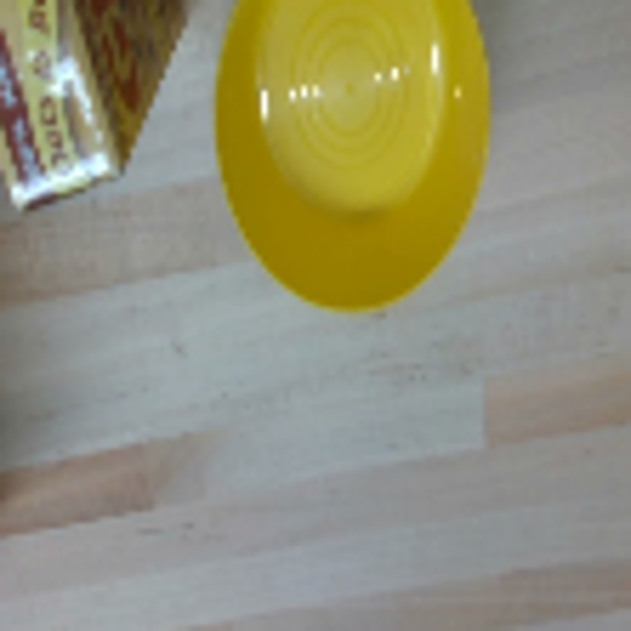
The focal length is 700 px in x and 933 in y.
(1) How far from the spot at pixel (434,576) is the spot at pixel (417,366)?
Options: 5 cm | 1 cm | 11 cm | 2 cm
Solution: 11 cm
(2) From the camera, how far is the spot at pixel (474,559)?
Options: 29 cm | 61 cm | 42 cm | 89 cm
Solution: 42 cm
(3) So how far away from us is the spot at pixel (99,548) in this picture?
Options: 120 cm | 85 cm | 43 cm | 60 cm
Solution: 43 cm
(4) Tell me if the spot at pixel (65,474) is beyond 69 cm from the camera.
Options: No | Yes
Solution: No
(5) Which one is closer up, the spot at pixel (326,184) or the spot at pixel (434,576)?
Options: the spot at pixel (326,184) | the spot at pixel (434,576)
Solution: the spot at pixel (326,184)
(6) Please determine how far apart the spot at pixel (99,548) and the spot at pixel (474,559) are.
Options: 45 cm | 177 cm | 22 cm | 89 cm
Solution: 22 cm
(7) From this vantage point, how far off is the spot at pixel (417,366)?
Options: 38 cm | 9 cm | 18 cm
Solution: 38 cm
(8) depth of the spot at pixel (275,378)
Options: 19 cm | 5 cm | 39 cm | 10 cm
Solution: 39 cm
